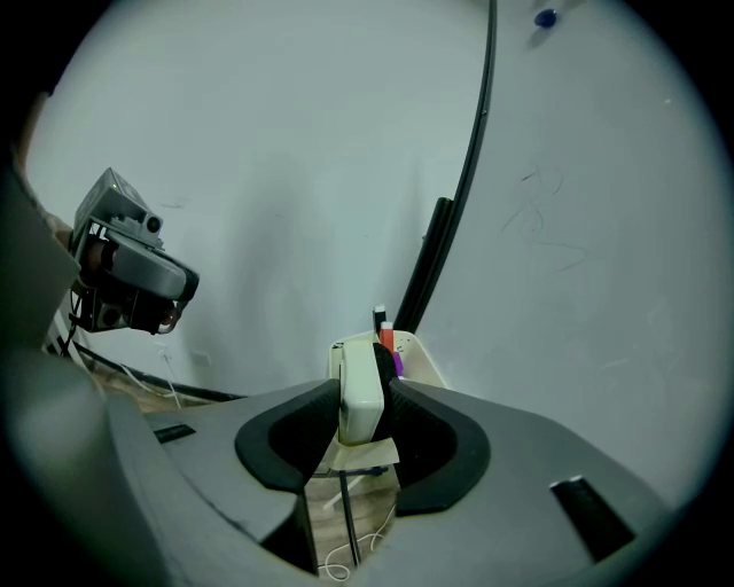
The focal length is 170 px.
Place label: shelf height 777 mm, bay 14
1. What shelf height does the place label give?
777 mm
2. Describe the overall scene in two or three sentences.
A grey gripper with black fingertips holds a pale block in front of a large, light-coloured board with a few faint marks on it. Behind the block is a pale container with pens in it, and another mechanical device is visible on the left. Part of the floor and some cables can be seen below.
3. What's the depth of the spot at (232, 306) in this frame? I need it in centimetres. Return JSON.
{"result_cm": 58.7}
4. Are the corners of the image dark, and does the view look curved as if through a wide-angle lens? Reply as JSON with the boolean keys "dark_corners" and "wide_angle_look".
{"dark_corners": true, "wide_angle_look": true}
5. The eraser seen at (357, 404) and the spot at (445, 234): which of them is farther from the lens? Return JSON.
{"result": "spot at (445, 234)"}
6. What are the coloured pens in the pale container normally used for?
They are normally used for writing or drawing.
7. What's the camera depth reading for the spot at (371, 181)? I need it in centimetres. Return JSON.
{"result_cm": 53.7}
